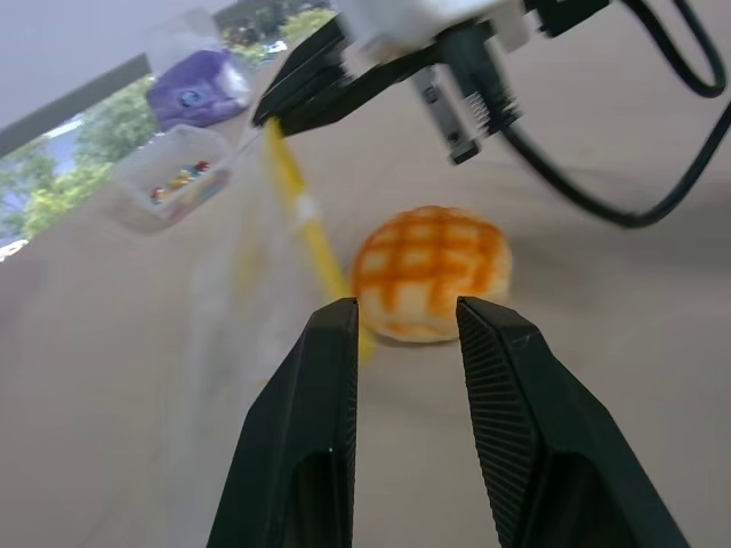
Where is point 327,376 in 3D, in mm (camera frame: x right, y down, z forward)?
(-6, 15, 67)

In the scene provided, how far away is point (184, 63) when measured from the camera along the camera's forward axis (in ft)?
2.04

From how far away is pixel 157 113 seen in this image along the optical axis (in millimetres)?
658

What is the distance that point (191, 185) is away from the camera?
0.46 meters

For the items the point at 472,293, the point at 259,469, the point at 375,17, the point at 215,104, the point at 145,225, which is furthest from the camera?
the point at 215,104

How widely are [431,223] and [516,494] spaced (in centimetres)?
19.2

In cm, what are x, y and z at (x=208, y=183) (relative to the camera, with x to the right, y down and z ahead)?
(-15.8, -9.2, 45.3)

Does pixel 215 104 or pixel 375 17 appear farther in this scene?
pixel 215 104

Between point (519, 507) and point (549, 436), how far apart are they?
1.3cm

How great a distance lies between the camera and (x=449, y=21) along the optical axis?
135 mm

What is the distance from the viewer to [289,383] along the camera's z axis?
0.221ft

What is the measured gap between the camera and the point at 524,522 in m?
0.06

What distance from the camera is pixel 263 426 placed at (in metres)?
0.06

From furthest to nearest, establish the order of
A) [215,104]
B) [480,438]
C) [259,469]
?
[215,104]
[480,438]
[259,469]

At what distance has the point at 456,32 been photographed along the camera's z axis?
0.14 meters

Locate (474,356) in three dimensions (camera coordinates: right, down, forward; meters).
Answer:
(0.021, 0.016, 0.086)

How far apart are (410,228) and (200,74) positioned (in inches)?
20.00

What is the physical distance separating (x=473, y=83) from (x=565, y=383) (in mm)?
111

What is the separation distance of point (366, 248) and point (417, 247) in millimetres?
35

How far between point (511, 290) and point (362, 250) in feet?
0.28

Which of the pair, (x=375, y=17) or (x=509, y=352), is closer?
(x=509, y=352)

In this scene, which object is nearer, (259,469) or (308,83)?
(259,469)

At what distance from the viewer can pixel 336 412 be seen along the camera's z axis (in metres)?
0.06
